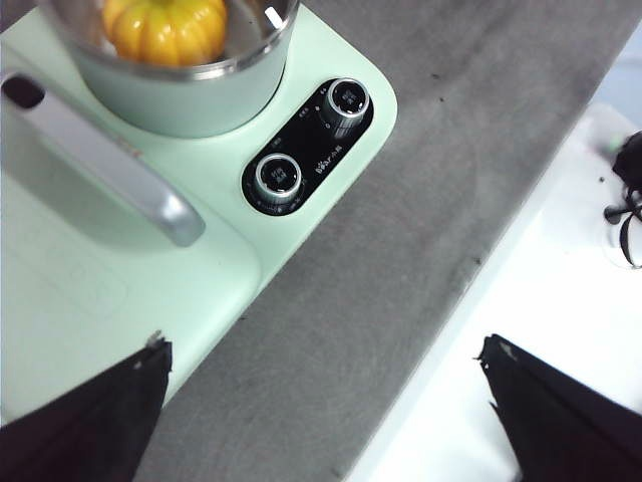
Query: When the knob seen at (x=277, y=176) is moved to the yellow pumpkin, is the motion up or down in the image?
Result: Up.
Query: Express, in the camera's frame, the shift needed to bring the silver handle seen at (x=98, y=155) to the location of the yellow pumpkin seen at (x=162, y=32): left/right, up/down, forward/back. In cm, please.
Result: Right: 2.4 cm; up: 8.1 cm; forward: 3.0 cm.
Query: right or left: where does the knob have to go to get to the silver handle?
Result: Left.
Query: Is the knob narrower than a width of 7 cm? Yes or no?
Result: Yes.
